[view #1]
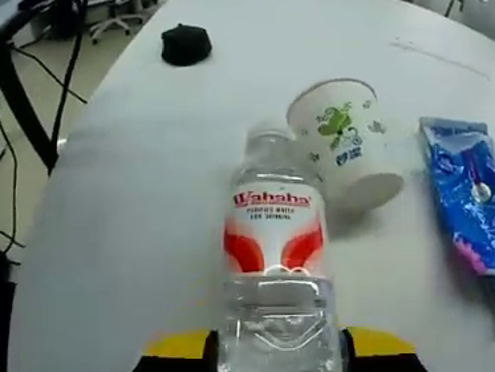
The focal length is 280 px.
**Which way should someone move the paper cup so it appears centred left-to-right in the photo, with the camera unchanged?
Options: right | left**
left

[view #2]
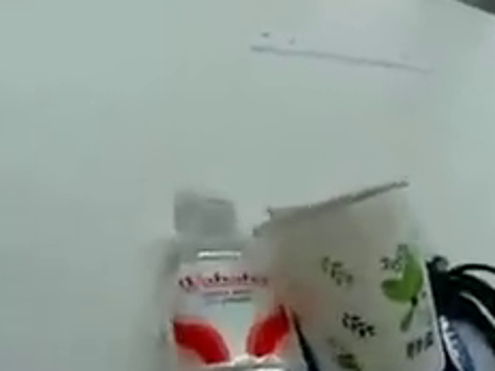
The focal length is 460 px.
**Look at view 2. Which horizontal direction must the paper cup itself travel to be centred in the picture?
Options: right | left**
left

